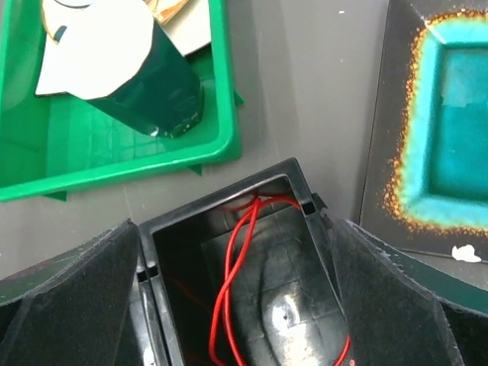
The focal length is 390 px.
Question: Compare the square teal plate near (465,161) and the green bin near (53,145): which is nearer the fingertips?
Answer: The square teal plate is the nearer one.

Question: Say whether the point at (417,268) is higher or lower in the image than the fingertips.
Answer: In the image, the point at (417,268) appears lower than the fingertips.

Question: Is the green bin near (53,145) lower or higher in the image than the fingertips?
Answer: In the image, the green bin near (53,145) appears higher than the fingertips.

